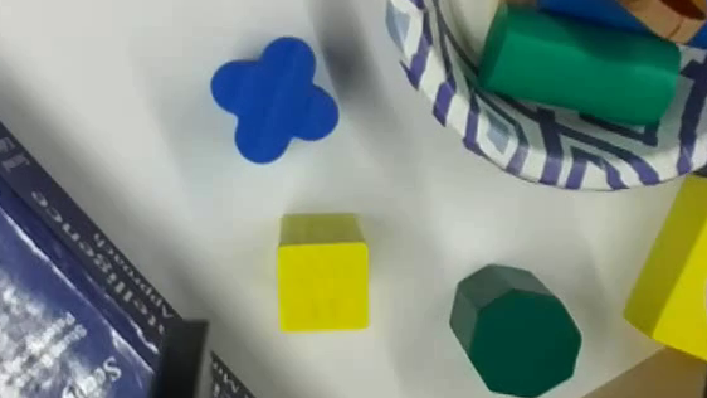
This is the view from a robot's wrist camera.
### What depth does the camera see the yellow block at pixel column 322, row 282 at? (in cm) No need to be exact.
31 centimeters

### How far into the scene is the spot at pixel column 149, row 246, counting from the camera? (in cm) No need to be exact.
36 centimeters

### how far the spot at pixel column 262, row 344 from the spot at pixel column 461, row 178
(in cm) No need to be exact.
10 centimeters

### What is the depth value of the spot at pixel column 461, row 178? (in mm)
361 millimeters

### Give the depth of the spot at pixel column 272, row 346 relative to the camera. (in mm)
367 millimeters

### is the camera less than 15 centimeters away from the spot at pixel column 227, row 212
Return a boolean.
false

